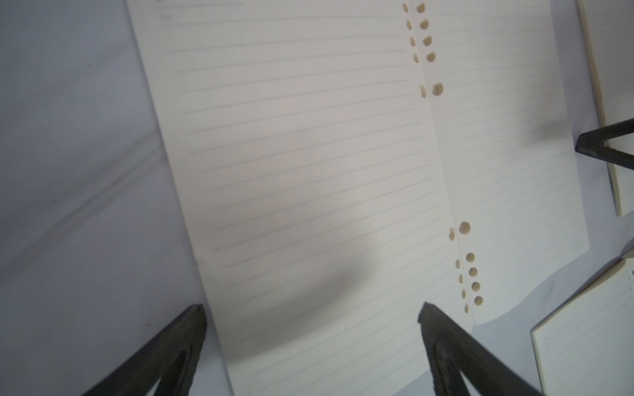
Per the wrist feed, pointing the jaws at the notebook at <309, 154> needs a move up.
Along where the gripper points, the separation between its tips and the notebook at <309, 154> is 5cm.
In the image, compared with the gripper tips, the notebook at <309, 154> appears higher.
